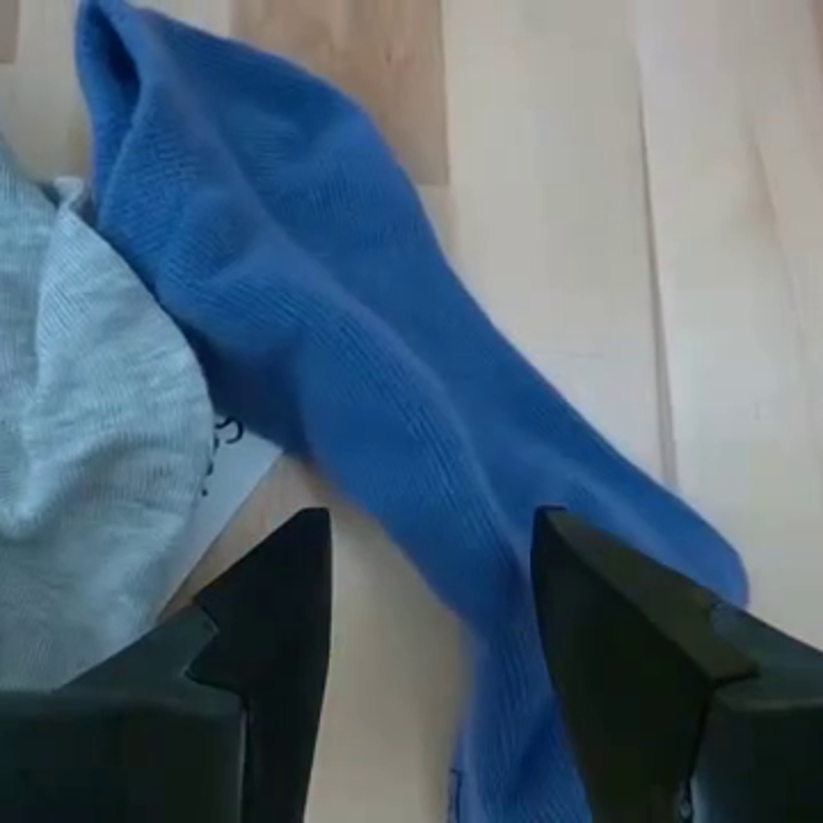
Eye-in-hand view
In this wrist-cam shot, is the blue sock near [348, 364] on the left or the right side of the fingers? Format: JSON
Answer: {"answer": "left"}
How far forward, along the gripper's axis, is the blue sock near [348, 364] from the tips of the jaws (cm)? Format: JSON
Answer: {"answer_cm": 2.1}
